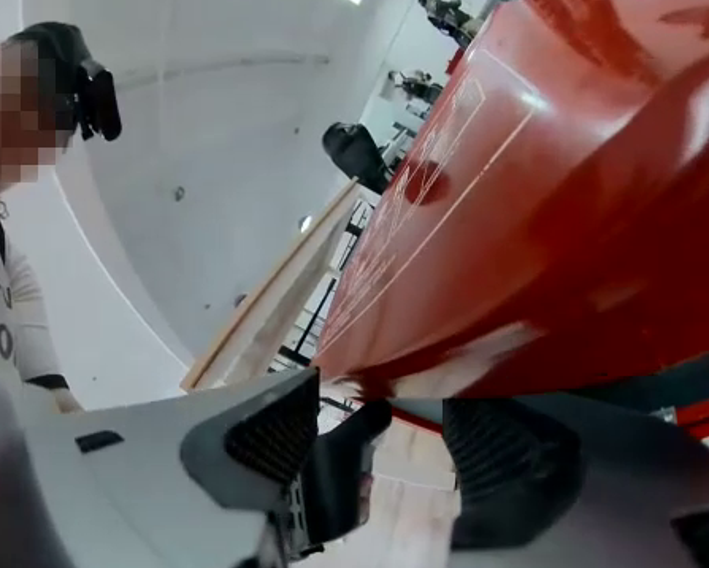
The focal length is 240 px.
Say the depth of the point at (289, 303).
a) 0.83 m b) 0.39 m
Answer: a
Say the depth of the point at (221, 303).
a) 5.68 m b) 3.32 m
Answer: a
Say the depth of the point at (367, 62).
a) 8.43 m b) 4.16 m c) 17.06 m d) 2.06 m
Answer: b
